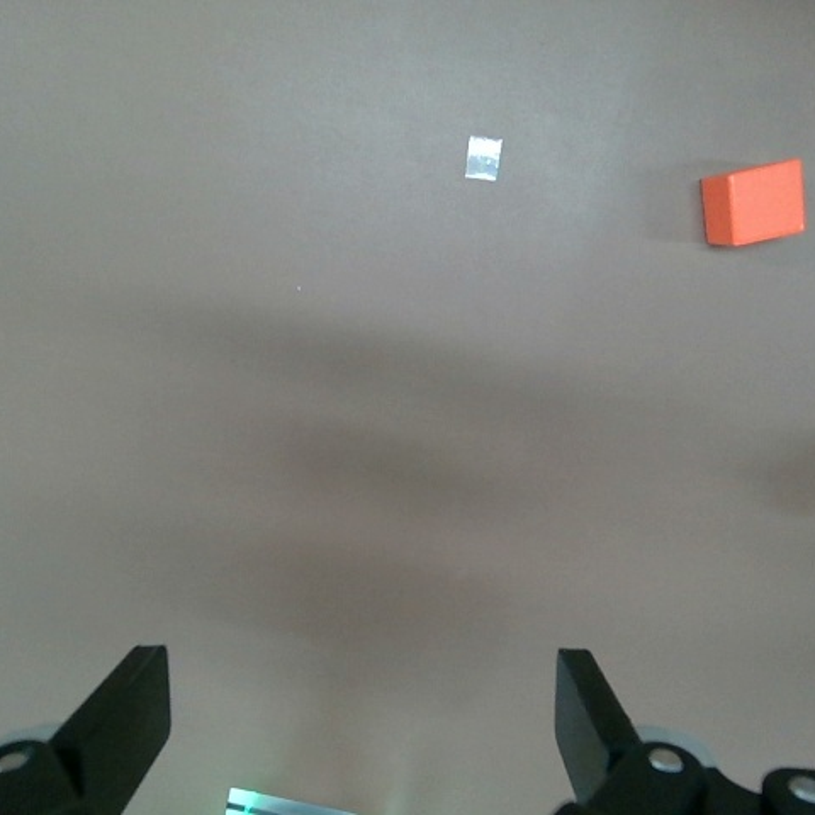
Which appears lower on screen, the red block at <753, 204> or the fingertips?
the fingertips
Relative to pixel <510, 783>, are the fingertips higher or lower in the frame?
higher
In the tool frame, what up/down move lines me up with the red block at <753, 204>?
up by 0.182 m
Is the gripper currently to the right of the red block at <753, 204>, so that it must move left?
no
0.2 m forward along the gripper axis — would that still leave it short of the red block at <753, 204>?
yes
